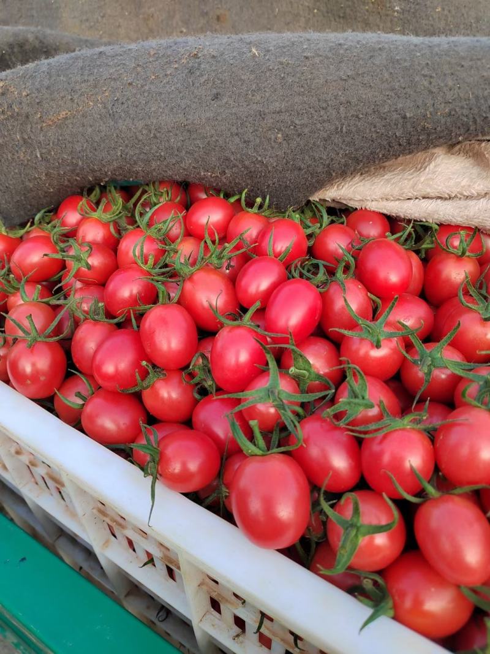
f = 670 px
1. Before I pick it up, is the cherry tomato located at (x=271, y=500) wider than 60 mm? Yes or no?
no
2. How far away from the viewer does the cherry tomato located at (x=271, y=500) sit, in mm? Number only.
254
